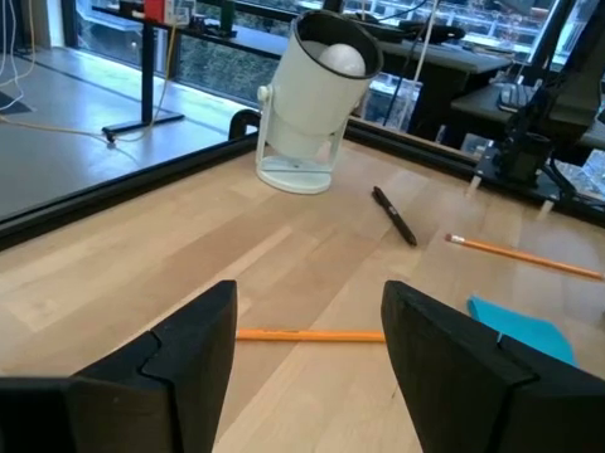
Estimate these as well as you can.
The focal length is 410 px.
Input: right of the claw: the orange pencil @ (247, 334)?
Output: No.
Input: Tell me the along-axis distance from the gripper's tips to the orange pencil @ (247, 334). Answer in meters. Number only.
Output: 0.159
